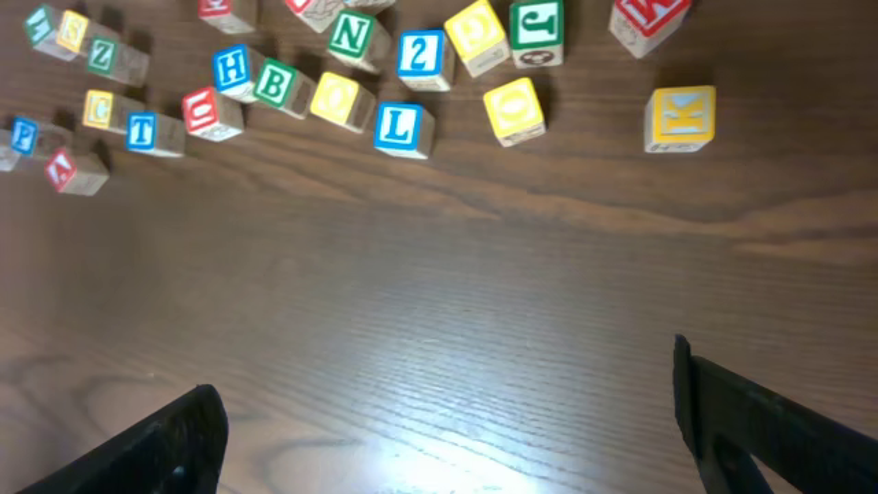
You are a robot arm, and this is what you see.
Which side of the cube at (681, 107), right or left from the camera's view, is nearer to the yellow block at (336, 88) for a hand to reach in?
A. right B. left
B.
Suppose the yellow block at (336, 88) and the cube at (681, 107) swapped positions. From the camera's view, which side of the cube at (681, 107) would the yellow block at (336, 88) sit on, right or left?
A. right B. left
A.
